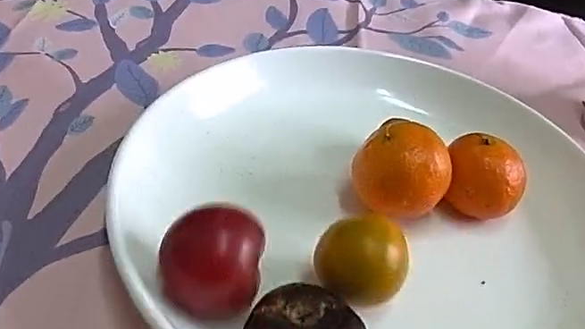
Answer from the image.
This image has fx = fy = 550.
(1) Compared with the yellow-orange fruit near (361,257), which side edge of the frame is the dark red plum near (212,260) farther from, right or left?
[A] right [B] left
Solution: A
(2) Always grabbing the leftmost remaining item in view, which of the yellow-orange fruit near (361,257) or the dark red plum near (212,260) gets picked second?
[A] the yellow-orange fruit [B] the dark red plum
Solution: A
